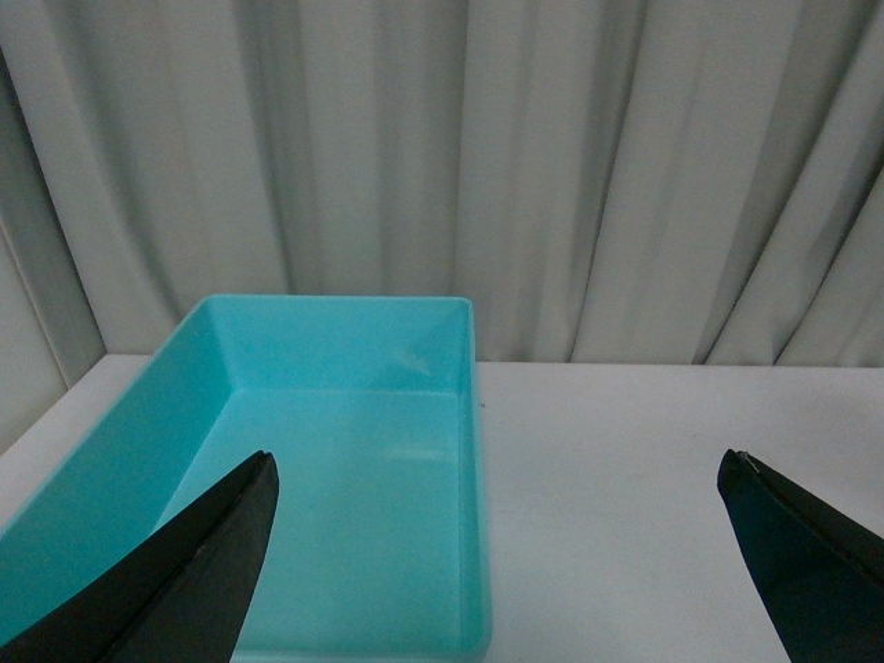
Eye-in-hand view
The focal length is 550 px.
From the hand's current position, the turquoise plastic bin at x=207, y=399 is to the left.
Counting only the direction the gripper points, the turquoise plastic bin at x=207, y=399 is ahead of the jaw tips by 31.7 cm.
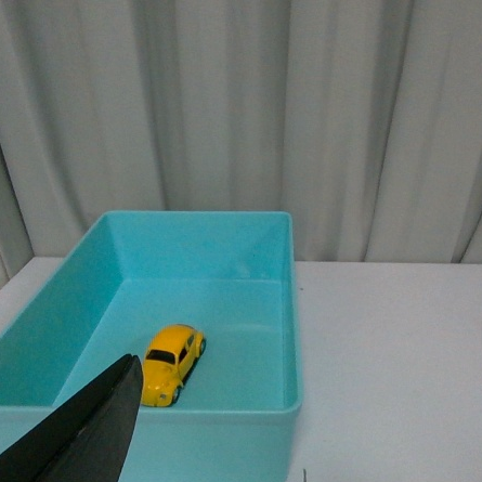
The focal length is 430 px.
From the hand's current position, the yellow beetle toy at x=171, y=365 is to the left.
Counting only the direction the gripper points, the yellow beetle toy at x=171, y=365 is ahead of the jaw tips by 21.4 cm.
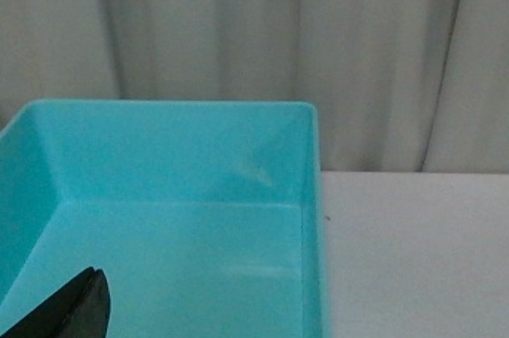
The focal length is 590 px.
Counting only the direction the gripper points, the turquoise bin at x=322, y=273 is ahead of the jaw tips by 16.3 cm.
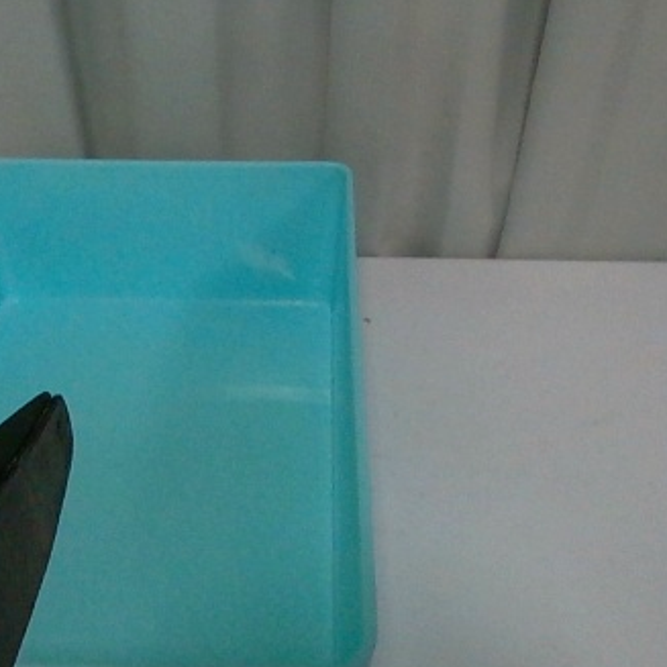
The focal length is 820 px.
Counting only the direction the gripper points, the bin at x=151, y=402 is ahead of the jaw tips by 27.1 cm.
